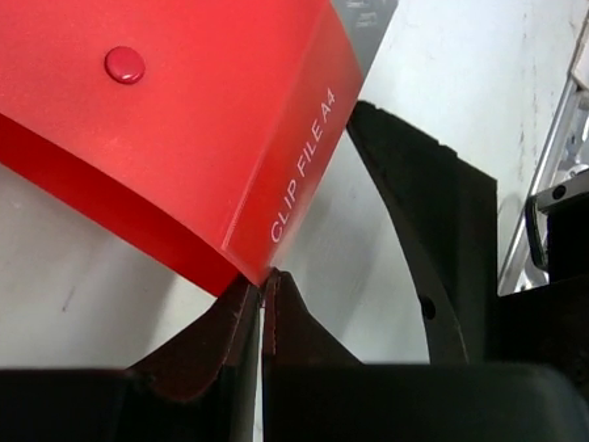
Query: Tell me whether the spot at pixel 391,105 is closer to the camera than the spot at pixel 579,126. Yes or no?
Result: Yes
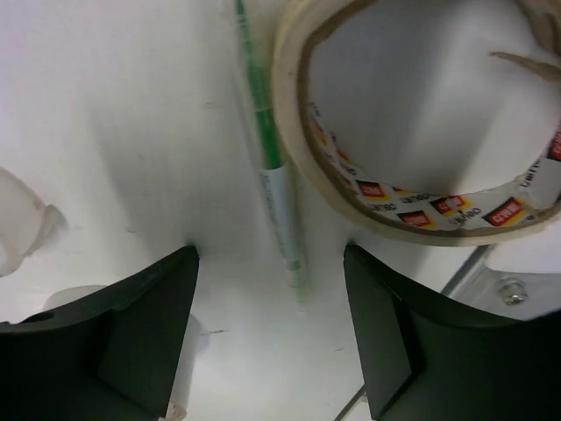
Query: Tell me whether the spot at pixel 251,221 is closer to the camera than the spot at pixel 173,161. Yes or no?
Result: No
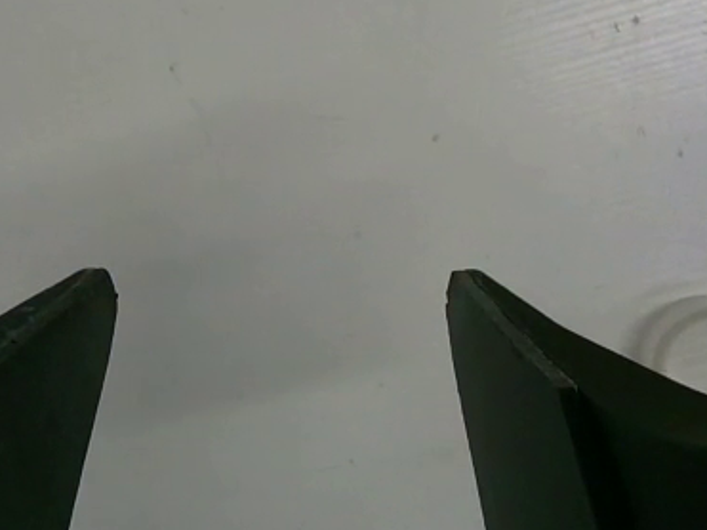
Query: Tell me whether the spot at pixel 462,281 is closer to the camera than the spot at pixel 271,365. Yes or no?
Result: Yes
